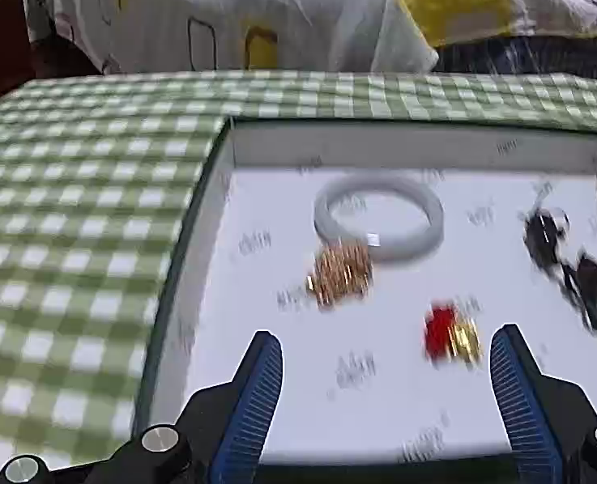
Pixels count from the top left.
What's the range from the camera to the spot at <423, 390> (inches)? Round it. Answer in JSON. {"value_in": 7}
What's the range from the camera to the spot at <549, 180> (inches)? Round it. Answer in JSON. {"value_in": 11}
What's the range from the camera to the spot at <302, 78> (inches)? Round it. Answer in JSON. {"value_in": 17}
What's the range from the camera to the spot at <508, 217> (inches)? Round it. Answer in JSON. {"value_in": 10}
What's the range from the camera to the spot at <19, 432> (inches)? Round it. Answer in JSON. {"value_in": 7}
